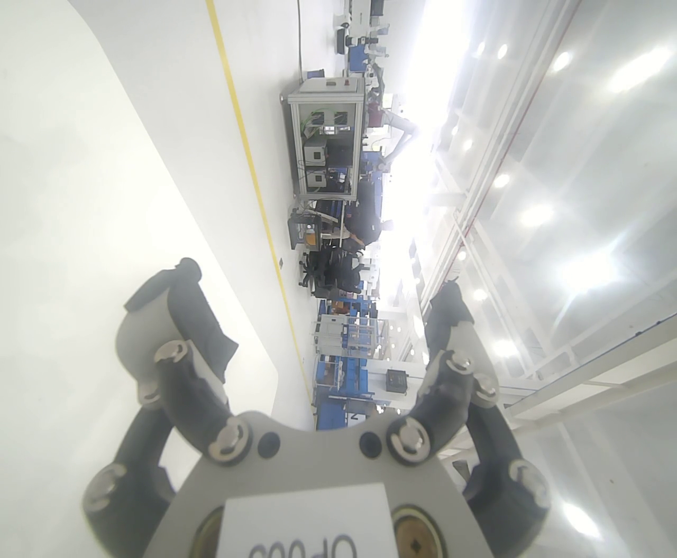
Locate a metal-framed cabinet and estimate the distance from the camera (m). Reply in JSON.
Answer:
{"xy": [328, 138], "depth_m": 3.236}

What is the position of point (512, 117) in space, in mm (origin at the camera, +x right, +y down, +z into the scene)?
(3862, -3304, 4870)

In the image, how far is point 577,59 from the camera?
12.837 ft

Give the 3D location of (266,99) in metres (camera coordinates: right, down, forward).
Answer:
(-0.571, -1.725, 2.293)

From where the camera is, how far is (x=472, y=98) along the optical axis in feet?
17.663

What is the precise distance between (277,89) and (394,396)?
6465mm

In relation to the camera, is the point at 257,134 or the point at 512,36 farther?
the point at 512,36

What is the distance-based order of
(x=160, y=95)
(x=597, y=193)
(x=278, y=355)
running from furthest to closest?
(x=597, y=193)
(x=278, y=355)
(x=160, y=95)

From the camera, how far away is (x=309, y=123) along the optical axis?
2883mm

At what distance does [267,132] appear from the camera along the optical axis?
93.46 inches

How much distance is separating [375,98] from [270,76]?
1.588m

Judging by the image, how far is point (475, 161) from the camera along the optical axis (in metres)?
5.921

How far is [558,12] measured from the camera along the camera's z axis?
12.822 feet

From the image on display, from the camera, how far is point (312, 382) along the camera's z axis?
5709 millimetres

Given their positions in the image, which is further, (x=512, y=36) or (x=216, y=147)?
(x=512, y=36)

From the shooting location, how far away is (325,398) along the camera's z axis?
18.968 feet

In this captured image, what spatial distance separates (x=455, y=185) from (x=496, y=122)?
1.567 meters

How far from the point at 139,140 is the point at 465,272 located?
300.84 inches
